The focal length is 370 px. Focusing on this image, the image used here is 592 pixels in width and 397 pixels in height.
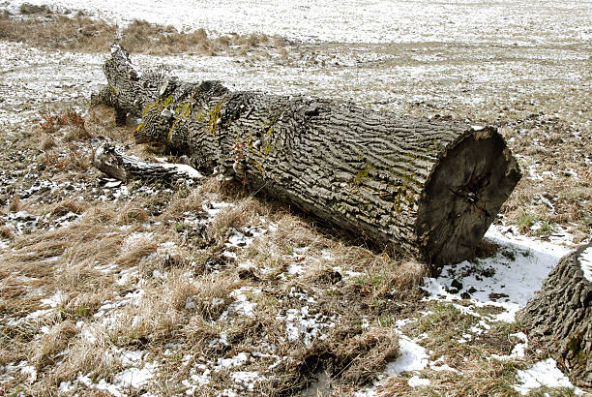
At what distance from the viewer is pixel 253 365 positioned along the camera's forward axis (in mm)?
2703

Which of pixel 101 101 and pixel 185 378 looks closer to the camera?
pixel 185 378

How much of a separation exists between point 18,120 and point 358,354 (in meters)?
8.90

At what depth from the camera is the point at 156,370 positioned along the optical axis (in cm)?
263

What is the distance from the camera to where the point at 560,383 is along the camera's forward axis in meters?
2.41

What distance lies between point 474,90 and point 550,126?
364cm

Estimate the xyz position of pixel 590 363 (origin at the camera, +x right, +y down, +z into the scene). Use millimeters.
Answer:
(1852, 1037, 2318)

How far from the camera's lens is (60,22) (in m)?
19.4

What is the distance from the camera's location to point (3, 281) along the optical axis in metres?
3.37

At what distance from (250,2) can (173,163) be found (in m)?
29.5

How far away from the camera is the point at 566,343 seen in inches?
98.3

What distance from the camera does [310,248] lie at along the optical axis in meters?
4.17

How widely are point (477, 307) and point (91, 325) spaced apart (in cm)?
326

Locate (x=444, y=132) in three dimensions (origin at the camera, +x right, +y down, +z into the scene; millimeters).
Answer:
(1391, -621, 3455)

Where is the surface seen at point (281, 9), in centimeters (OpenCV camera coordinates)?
(-118, -1490, 2905)

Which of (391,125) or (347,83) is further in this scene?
(347,83)

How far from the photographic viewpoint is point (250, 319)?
3078 mm

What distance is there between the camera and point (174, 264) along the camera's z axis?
3.78 m

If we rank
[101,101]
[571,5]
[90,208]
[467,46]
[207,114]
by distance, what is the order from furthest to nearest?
[571,5] > [467,46] > [101,101] > [207,114] > [90,208]

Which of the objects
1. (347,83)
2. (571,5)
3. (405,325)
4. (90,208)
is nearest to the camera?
(405,325)

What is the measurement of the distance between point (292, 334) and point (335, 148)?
2.13 meters

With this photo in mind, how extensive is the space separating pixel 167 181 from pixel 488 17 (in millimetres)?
29264

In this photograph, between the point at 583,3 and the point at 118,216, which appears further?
the point at 583,3
